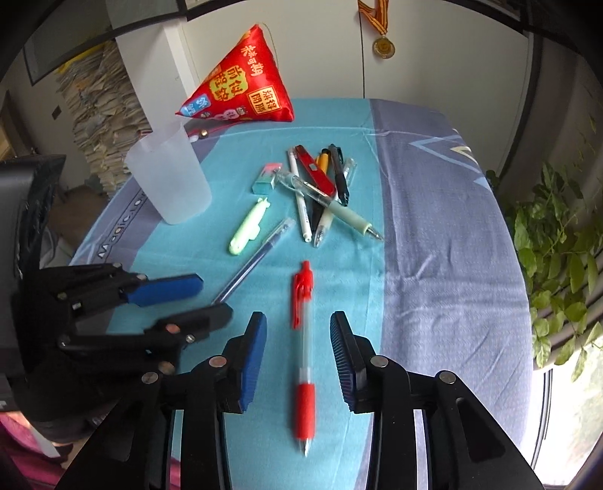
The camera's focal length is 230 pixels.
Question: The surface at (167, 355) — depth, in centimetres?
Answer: 9.0 centimetres

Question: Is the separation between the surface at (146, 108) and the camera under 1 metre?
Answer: Yes

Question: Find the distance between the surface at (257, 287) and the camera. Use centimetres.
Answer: 17.6 centimetres

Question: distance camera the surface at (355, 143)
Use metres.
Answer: 0.277 metres

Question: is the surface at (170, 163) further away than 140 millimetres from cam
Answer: Yes

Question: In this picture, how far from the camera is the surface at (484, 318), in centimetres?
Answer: 13.2 centimetres

